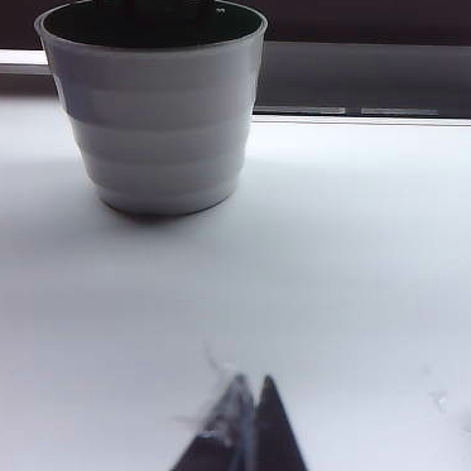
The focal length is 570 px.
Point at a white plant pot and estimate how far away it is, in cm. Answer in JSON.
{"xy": [160, 118], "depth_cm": 38.3}
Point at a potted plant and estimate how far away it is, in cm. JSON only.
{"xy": [154, 67], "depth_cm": 36.0}
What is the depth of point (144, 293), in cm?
36.0
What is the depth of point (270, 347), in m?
0.324
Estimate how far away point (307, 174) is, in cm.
50.6
